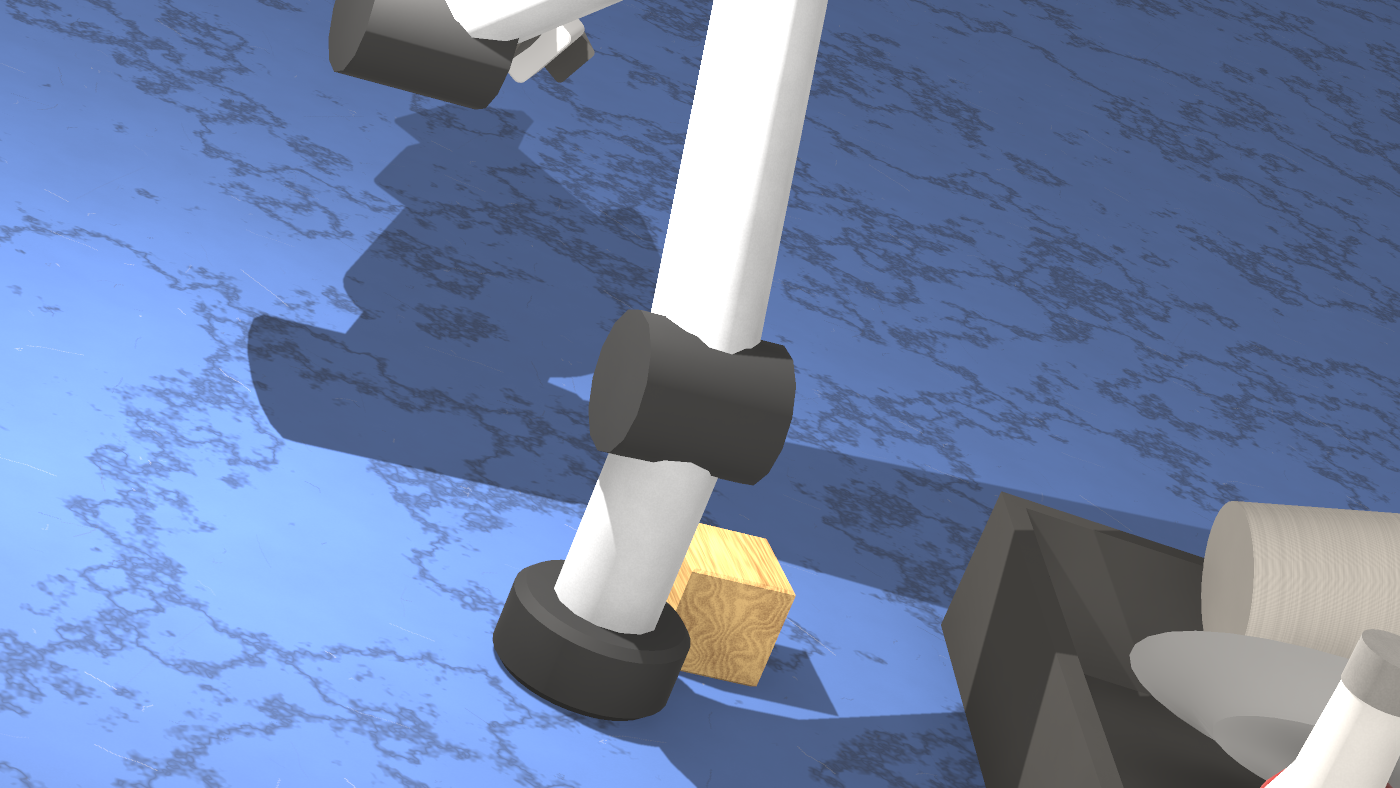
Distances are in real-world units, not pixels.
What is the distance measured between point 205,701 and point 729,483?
451mm

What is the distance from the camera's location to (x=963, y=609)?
1646mm

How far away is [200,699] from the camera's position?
4.399 ft

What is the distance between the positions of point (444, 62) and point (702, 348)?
177 millimetres

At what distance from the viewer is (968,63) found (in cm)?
267.4

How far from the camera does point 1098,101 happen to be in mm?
2719

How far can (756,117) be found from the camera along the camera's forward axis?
142.1 centimetres

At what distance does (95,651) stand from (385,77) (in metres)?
0.290

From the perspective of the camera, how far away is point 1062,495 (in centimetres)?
189.6

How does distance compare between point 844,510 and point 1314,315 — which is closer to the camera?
point 844,510

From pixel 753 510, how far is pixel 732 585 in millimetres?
211

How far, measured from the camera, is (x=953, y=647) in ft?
5.387

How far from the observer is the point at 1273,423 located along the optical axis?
2149mm

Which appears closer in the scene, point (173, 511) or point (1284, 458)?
point (173, 511)

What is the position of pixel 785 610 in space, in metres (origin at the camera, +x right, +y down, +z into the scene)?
(0.037, 0.094, 1.518)

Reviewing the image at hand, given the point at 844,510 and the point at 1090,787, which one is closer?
the point at 1090,787

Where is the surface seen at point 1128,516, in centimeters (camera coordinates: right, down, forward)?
(23.5, 6.7, 190.5)
